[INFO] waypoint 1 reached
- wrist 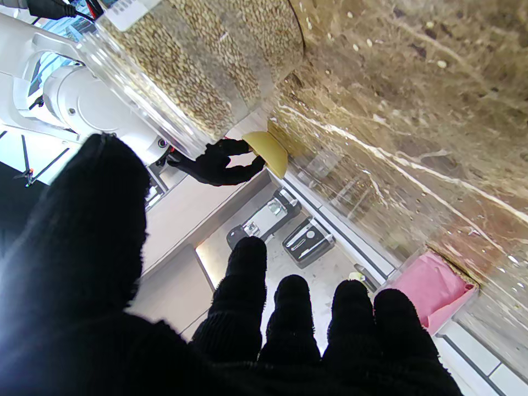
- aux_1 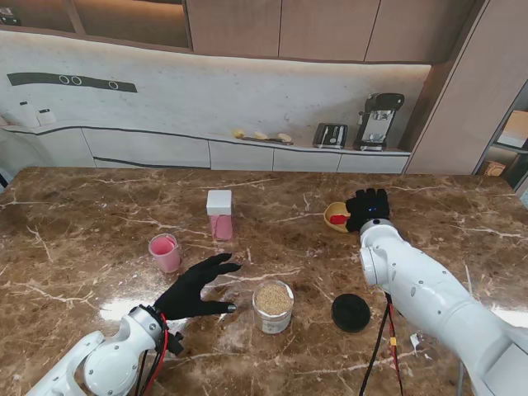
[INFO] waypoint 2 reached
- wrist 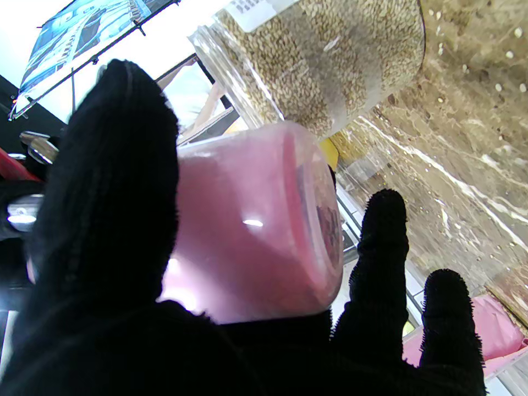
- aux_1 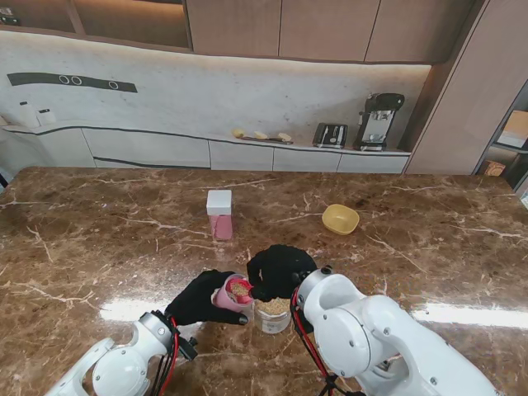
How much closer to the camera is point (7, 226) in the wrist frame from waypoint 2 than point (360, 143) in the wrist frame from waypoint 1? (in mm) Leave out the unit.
95

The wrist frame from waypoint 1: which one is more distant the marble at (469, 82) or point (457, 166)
point (457, 166)

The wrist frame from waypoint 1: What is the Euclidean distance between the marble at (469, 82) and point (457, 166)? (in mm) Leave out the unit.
52

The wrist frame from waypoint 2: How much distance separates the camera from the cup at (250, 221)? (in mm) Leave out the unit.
86

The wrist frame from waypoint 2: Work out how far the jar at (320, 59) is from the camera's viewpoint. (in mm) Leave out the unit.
125

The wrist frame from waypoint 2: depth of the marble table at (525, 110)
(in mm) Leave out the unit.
109

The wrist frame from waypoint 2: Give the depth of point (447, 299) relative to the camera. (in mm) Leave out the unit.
122

